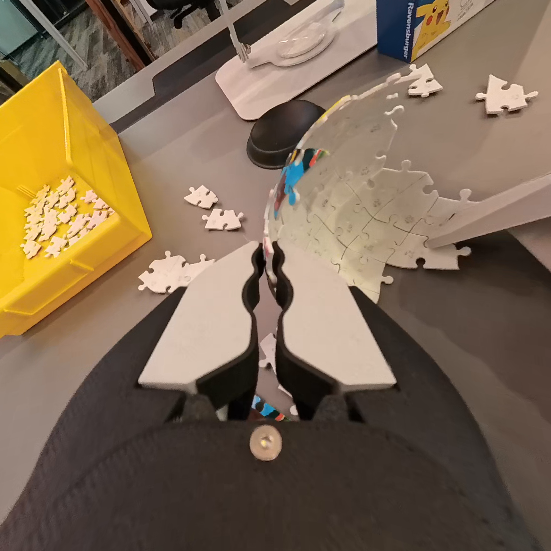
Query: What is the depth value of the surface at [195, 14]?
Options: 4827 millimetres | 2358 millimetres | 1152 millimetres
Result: 2358 millimetres
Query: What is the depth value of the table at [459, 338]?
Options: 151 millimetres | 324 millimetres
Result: 151 millimetres
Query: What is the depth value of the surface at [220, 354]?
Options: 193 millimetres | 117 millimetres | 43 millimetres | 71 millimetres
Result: 71 millimetres
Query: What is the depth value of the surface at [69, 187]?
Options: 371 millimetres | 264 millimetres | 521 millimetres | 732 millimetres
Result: 371 millimetres
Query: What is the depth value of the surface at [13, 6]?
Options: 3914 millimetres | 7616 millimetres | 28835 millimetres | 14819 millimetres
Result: 3914 millimetres
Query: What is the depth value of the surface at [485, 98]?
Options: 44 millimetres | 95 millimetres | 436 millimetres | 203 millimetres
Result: 203 millimetres
